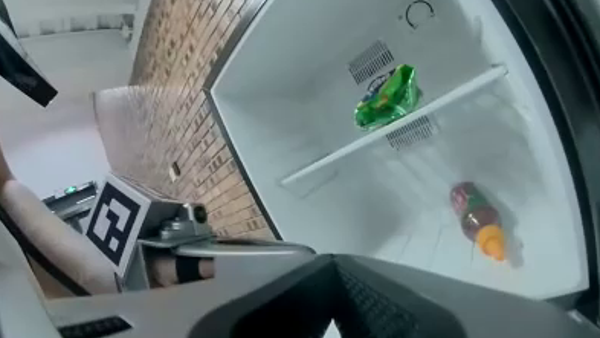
[request] I'd like to know the width of the green bottle at (385, 97).
[reply] Approximately 4.4cm.
[request] What's the biggest dimension of the green bottle at (385, 97)?
[reply] Approximately 8.7cm.
[request] Estimate the camera's range to the red-labelled bottle at (477, 217).
[reply] Approximately 26.0cm.
[request] Let me know the depth of the green bottle at (385, 97).
[reply] Approximately 26.1cm.
